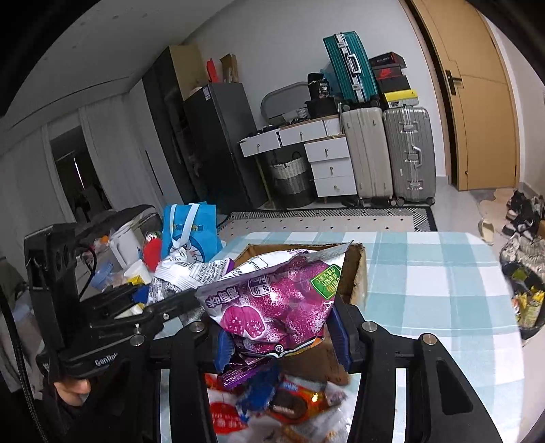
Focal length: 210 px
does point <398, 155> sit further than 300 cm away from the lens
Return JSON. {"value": false}
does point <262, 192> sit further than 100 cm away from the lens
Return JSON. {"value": true}
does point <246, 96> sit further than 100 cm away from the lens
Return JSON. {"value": true}
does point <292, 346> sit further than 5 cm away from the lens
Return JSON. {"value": true}
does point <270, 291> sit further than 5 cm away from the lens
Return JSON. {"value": true}
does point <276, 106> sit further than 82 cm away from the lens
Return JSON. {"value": true}
